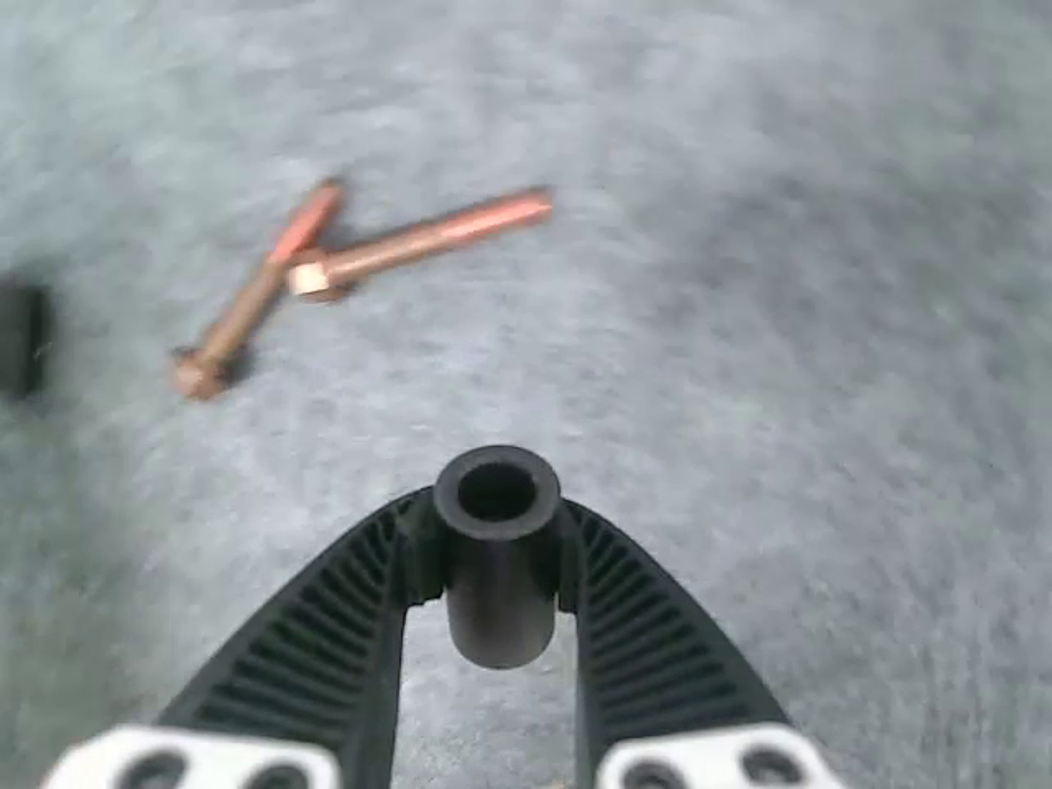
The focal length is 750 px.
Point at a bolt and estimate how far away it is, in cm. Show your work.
Location: (203, 365)
Opposite edges: (181, 392), (341, 204)
Size in pixels = √((341 − 181)² + (392 − 204)²) = 247 px
Real size ≈ 7.3 cm
Distance from the camera = focal length × real size ÷ size in pixels = 750 × 7.3 ÷ 247 = 22.2 cm
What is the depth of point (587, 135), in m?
0.217
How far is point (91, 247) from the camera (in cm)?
23.6
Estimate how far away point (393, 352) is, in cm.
22.9
